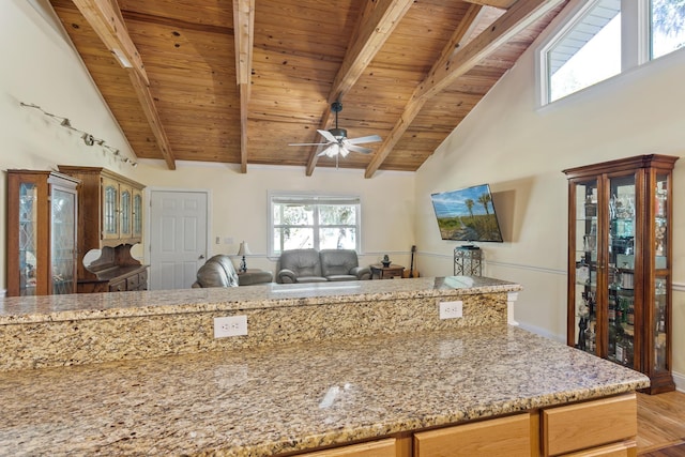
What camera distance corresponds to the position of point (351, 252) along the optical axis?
6727 mm

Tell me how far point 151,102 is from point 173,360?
4.20 meters

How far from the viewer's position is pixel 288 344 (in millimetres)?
1336

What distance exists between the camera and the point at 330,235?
6879 millimetres

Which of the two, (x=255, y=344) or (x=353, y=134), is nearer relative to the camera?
(x=255, y=344)

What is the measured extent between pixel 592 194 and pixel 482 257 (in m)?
1.95

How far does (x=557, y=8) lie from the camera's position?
12.4ft

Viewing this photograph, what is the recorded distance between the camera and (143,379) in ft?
3.41

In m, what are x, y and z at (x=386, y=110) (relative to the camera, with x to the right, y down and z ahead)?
(0.64, -1.69, 5.10)

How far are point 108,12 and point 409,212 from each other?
217 inches

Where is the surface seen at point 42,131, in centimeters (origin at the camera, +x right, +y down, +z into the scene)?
(-271, -88, 322)

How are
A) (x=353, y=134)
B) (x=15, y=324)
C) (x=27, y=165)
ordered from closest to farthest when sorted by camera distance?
(x=15, y=324) < (x=27, y=165) < (x=353, y=134)

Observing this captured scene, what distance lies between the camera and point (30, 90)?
3037 mm

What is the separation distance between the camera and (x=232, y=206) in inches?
248

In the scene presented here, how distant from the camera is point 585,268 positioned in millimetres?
3338

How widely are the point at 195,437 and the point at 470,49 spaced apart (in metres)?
3.95

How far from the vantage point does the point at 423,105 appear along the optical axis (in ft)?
16.1

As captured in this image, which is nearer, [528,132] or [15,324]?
[15,324]

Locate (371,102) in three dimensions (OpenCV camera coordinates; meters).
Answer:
(0.40, -1.74, 4.89)

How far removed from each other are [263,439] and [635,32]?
4.14 m

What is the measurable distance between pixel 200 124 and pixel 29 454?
200 inches

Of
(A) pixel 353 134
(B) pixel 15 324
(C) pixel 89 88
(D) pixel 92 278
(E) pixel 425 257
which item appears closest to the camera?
(B) pixel 15 324

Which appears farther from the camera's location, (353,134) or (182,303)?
(353,134)
